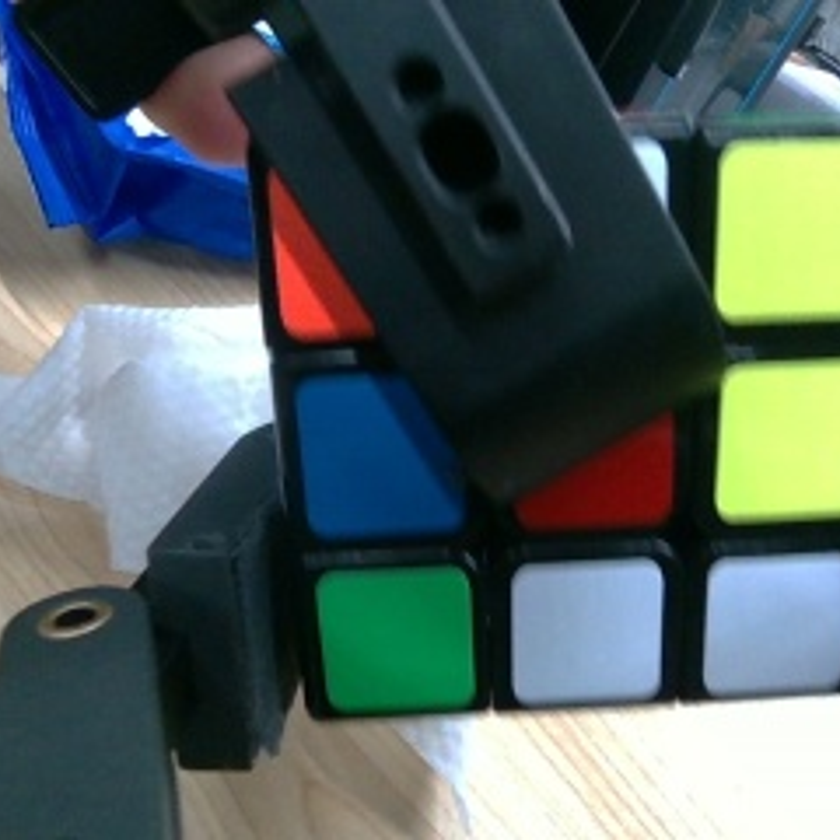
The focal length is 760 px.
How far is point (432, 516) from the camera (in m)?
0.075
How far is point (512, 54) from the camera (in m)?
0.051
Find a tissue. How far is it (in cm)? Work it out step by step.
Pixel: (106, 428)
Endpoints: (39, 487), (192, 309)
Apparent size = sqrt((192 - 39)^2 + (487 - 309)^2) = 235 px
True size: about 5.0 cm
Depth = focal length * true size / apparent size = 760 * 5.0 / 235 = 16.2 cm
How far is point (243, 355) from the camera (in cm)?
16.5
